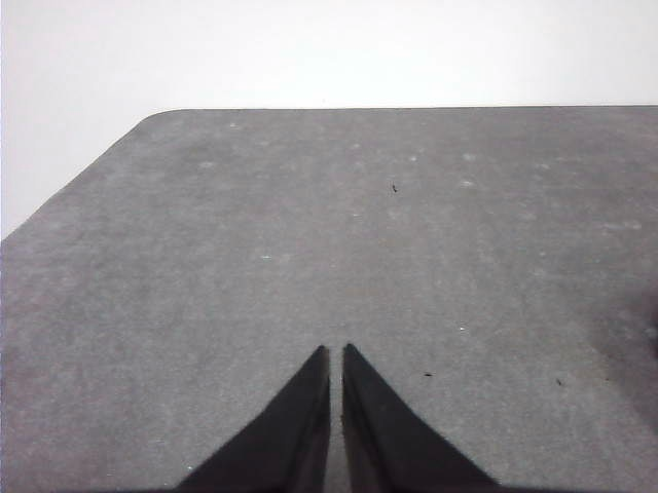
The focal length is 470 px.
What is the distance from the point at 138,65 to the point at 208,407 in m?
0.59

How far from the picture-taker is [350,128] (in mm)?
641

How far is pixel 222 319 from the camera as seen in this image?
12.39 inches

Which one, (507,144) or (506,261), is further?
(507,144)

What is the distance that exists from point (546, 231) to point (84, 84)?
662mm

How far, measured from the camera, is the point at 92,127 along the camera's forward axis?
0.72 meters

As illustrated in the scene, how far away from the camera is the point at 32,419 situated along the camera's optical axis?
0.25 m

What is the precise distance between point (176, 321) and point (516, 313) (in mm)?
229

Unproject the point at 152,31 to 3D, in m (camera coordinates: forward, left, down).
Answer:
(0.657, 0.258, -0.303)

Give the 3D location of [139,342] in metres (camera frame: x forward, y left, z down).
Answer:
(0.299, 0.126, 0.061)

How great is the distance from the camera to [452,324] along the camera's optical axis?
30.8 centimetres

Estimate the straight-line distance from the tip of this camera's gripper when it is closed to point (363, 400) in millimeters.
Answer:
32

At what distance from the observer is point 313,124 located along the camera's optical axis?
661mm

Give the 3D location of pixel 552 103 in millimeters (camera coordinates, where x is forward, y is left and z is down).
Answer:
(718, -330, -220)

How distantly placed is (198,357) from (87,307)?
10.3 cm

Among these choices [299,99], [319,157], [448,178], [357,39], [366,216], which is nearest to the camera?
[366,216]

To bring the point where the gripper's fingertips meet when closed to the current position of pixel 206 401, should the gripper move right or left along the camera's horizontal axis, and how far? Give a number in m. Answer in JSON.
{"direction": "left", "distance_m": 0.073}

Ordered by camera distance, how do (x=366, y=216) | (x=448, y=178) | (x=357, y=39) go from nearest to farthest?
(x=366, y=216), (x=448, y=178), (x=357, y=39)

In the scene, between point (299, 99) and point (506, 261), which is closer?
point (506, 261)

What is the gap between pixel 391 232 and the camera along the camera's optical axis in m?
0.41

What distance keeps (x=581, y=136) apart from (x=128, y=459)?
0.61m

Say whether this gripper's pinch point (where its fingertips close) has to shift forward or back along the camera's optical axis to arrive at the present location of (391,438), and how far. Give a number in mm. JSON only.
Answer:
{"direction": "back", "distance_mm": 44}

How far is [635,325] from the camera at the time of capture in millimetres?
304

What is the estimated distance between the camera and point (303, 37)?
0.66m

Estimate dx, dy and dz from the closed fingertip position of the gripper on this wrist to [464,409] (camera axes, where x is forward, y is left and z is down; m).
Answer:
(0.128, -0.067, 0.058)

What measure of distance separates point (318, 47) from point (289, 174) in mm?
256

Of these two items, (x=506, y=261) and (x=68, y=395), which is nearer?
(x=68, y=395)
